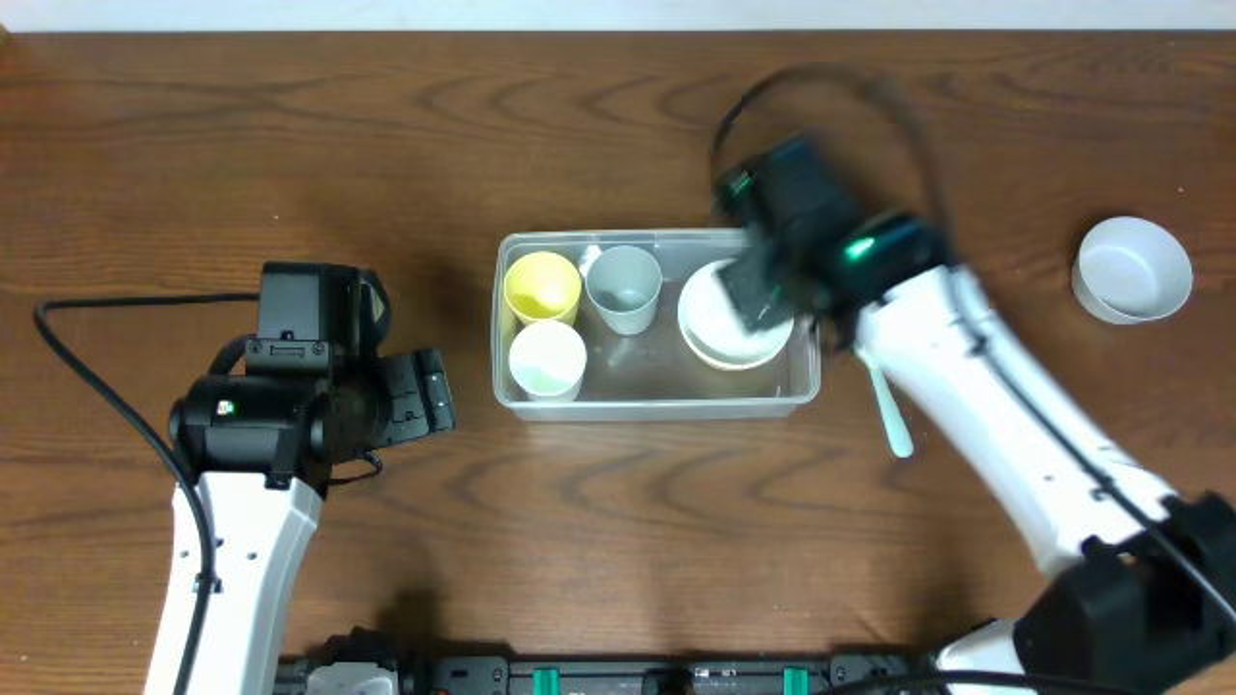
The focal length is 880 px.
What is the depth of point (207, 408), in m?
0.469
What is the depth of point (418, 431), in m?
0.647
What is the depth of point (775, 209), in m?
0.612
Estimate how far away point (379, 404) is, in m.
0.617
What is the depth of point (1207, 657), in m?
0.447
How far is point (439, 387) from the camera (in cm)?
66.8
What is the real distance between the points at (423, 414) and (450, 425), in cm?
2.7
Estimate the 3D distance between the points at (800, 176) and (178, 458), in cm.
40.5
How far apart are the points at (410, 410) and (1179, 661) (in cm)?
49.4
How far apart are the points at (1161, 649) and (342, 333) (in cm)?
48.8
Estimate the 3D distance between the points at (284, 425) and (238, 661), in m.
0.118
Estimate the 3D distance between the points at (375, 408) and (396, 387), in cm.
4.3
